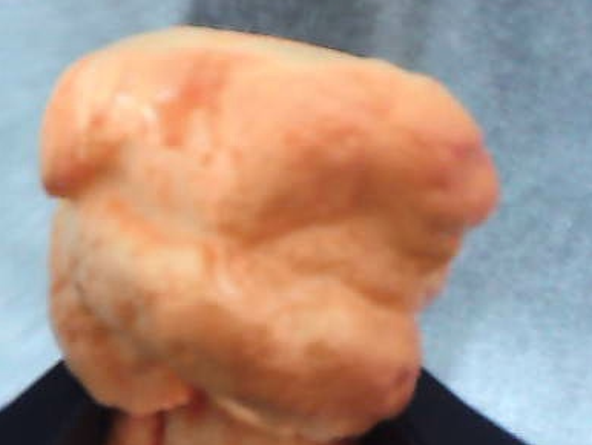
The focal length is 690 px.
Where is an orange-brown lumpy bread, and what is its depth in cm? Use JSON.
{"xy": [273, 195], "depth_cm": 7.0}
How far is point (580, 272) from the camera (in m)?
0.144
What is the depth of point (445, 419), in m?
0.081
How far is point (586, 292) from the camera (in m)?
0.145
